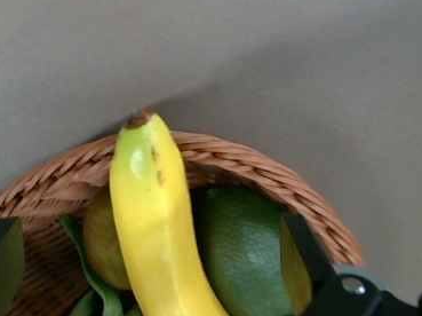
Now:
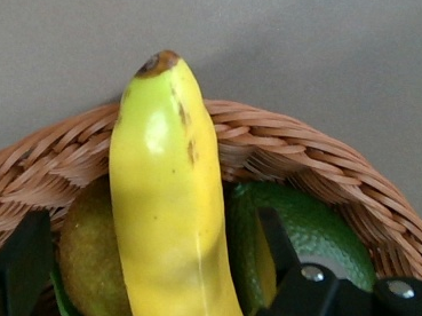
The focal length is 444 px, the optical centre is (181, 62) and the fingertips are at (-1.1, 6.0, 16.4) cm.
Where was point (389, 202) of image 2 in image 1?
[315, 207]
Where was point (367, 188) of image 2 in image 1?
[299, 197]
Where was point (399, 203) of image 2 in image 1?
[323, 208]
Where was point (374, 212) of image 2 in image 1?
[304, 214]
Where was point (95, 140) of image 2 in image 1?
[105, 159]
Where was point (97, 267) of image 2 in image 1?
[108, 245]
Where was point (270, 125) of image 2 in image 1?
[227, 151]
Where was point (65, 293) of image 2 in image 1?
[88, 261]
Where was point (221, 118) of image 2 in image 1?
[191, 146]
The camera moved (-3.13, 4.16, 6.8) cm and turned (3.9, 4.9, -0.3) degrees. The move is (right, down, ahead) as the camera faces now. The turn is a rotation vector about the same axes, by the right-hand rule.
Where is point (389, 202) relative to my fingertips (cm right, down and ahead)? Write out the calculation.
In image 1: (315, 207)
Lens distortion: small
Corrected for the turn = (315, 207) rotated by (-3.9, -4.9, 0.3) degrees = (276, 238)
Shift in x = 276 - 389 = -113 px
Pixels from centre = 276 - 181 = 95 px
Depth = (focal length * move right - pixels from centre * move ahead) / shift = (444 * (-3.13) - 95 * 6.8) / (-113) = (-1389.72 - 646) / (-113) = -2035.72 / (-113) = 18.0 cm
Right of the camera = (x - centre x) * depth / focal length = (389 - 181) * 18.0 / 444 = 8.4 cm
Down from the camera = (y - centre y) * depth / focal length = (202 - 62) * 18.0 / 444 = 5.7 cm
From the fingertips = (right, down, depth) - fingertips = (8.4, 5.7, 18.0) - (-1.1, 6.0, 16.4) = (9.5, -0.3, 1.6) cm
Would the fingertips close on that exact spot? no
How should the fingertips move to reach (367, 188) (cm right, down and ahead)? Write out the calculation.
In image 1: (299, 197)
Lens distortion: small
Corrected for the turn = (299, 197) rotated by (-3.9, -4.9, 0.3) degrees = (261, 228)
Shift in x = 261 - 367 = -106 px
Pixels from centre = 261 - 181 = 80 px
Depth = (focal length * move right - pixels from centre * move ahead) / shift = (444 * (-3.13) - 80 * 6.8) / (-106) = (-1389.72 - 544) / (-106) = -1933.72 / (-106) = 18.2 cm
Right of the camera = (x - centre x) * depth / focal length = (367 - 181) * 18.2 / 444 = 7.6 cm
Down from the camera = (y - centre y) * depth / focal length = (188 - 62) * 18.2 / 444 = 5.2 cm
From the fingertips = (right, down, depth) - fingertips = (7.6, 5.2, 18.2) - (-1.1, 6.0, 16.4) = (8.7, -0.8, 1.8) cm
Would the fingertips close on that exact spot? no
